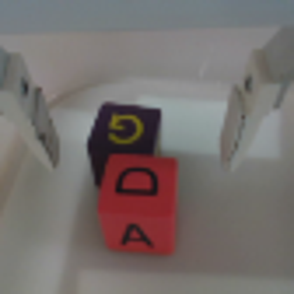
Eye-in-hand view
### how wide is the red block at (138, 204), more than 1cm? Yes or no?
yes

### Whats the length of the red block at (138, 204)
Somewhere around 4.6cm.

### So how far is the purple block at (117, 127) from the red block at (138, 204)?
Roughly 4.7cm.

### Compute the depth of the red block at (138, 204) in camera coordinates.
Somewhere near 16.3cm.

